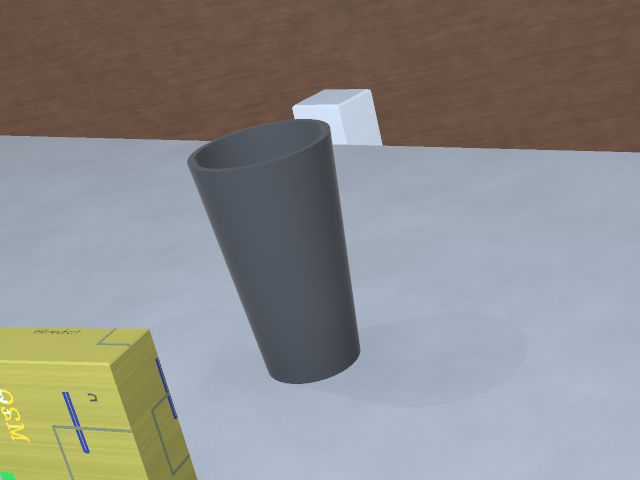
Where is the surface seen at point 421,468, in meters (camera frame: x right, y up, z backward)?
(0.039, -0.089, -0.407)

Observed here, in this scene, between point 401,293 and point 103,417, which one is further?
point 401,293

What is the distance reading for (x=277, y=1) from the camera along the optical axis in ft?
10.355

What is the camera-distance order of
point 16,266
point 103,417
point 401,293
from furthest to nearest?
point 16,266 → point 401,293 → point 103,417

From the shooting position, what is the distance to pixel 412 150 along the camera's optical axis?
779mm

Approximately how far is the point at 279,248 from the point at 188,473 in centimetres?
10.6

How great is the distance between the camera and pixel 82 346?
1.269 feet

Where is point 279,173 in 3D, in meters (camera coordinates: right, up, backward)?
(-0.017, 0.028, -0.443)

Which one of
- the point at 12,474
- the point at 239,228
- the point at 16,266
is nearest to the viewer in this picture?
the point at 12,474

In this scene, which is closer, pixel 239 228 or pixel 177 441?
pixel 177 441

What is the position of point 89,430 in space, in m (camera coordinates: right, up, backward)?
(-0.085, -0.070, -0.387)

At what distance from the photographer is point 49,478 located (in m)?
0.409

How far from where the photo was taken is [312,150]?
0.449 metres

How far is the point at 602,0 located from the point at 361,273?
2714mm

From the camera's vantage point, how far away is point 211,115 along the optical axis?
3.311 metres

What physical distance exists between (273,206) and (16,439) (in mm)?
141

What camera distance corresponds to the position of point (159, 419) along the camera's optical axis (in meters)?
0.393

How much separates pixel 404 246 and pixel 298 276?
161mm

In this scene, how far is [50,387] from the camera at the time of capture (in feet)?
1.266

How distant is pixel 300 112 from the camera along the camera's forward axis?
1815 millimetres

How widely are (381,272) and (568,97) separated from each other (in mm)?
2748

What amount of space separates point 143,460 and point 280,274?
11.3 centimetres
